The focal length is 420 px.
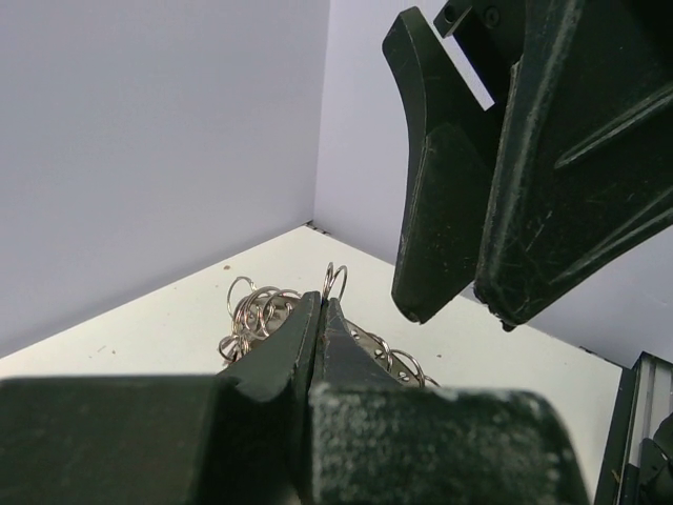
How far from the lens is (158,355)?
23.59 inches

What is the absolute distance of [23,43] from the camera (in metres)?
0.468

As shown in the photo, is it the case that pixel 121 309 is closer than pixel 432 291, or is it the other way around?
pixel 432 291

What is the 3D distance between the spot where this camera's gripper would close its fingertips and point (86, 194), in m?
0.572

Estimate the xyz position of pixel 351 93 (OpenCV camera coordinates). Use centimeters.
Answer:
(3.7, -34.3, 86.4)

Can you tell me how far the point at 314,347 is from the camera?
0.097 metres

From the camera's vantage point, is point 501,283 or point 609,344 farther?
point 609,344

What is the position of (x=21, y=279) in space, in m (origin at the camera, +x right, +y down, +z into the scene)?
(-0.432, 0.030, 0.565)

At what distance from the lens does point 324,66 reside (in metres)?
0.876

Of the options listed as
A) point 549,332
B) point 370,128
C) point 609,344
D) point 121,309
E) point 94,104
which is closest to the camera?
point 94,104

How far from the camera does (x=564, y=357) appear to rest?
680 mm

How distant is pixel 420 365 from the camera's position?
2.068ft

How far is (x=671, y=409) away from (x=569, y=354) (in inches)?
5.77

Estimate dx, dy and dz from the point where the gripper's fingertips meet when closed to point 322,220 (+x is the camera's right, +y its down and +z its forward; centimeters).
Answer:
(-2.5, -10.9, 89.2)

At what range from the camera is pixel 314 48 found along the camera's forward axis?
837mm

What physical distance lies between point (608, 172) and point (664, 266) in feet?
2.289

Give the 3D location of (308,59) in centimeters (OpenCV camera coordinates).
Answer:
(-5.2, -40.0, 83.2)

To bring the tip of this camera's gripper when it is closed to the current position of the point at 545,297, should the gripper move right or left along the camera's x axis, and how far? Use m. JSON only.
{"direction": "right", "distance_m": 0.057}

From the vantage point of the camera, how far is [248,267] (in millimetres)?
825

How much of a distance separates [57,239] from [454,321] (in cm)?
64.3

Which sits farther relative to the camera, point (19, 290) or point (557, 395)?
point (557, 395)

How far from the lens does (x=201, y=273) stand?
2.604 ft

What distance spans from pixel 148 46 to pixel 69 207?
25.3 cm

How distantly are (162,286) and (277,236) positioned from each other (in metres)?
0.298

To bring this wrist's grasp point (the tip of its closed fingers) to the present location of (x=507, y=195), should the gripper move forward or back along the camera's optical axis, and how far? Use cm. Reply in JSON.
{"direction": "back", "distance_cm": 4.8}

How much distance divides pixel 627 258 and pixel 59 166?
85.5cm

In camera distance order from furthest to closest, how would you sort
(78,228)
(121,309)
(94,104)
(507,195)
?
(121,309) > (78,228) > (94,104) > (507,195)
